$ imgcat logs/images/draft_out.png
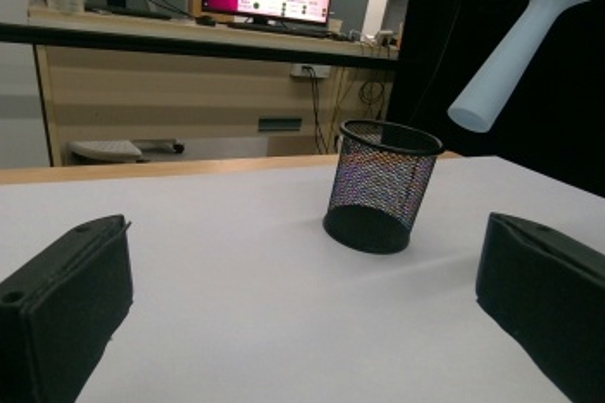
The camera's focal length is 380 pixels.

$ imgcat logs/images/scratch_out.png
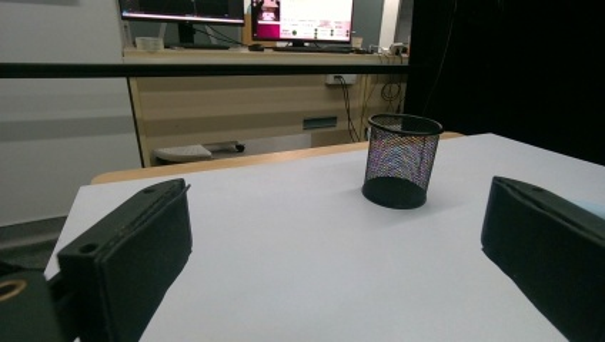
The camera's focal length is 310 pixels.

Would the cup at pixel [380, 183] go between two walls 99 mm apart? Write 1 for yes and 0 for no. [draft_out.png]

1

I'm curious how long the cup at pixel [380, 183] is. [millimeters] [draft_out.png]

The physical length of the cup at pixel [380, 183] comes to roughly 126 mm.

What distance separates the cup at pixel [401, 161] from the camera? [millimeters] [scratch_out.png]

The depth at the cup at pixel [401, 161] is 356 mm.

